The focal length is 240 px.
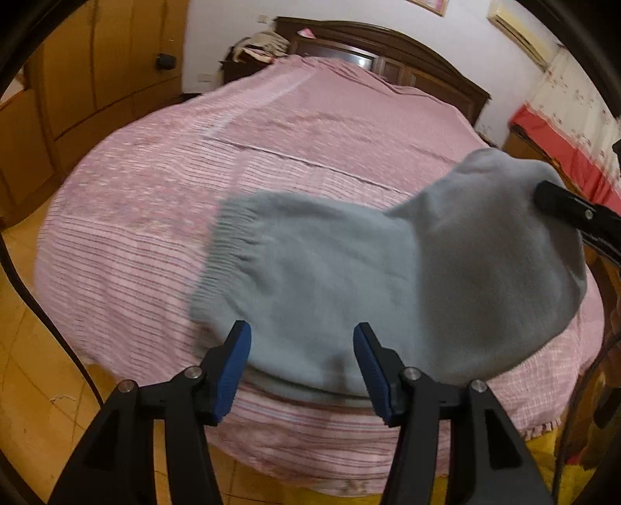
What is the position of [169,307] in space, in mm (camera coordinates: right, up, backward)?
(-108, -34, -175)

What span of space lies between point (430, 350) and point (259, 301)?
12.0cm

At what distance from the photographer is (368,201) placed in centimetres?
25.8

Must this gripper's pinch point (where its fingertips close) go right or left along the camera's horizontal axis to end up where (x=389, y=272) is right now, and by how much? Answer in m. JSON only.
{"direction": "right", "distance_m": 0.066}

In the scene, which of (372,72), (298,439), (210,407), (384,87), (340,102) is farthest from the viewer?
(372,72)

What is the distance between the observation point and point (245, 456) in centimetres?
14.7

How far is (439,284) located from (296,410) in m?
0.135

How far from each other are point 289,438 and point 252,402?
1.41 inches

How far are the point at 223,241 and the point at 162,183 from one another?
14.1cm

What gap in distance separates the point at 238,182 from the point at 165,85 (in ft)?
7.113

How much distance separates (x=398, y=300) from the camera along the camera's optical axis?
15.9cm

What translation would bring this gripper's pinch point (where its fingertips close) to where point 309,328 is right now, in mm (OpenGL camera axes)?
(6, -4, -11)

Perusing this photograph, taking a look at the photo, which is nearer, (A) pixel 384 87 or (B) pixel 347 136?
(B) pixel 347 136

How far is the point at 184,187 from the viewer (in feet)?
0.770

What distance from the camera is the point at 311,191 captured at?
24.8cm

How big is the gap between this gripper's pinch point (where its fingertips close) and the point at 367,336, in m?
0.044

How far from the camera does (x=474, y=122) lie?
60.87 inches

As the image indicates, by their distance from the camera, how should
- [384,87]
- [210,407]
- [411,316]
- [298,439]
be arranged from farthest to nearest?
1. [384,87]
2. [411,316]
3. [298,439]
4. [210,407]

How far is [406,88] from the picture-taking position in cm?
134.0

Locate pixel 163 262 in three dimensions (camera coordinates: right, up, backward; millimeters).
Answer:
(-121, 3, -186)

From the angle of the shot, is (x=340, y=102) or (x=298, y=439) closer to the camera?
(x=298, y=439)

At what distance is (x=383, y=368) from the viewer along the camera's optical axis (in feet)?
0.259

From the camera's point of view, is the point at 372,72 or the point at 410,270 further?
the point at 372,72

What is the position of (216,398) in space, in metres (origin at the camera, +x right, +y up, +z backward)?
(-0.027, -0.043, -0.066)

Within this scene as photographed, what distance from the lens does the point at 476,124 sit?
1.580m

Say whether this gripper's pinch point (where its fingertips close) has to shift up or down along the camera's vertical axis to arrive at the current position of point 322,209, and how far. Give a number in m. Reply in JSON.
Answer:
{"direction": "up", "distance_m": 0.079}

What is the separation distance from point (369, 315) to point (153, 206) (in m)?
0.226
